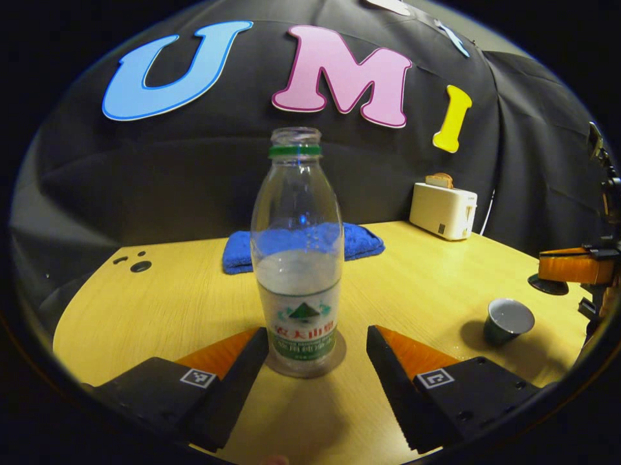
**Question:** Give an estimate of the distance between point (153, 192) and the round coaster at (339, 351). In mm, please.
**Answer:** 497 mm.

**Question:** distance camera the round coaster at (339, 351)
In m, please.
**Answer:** 0.19 m.

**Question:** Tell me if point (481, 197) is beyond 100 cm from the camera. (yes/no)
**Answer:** No.

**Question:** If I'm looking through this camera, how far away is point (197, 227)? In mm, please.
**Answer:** 452 mm.

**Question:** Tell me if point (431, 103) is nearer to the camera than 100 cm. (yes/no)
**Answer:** Yes.

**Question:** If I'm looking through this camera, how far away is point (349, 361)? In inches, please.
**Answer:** 7 in.

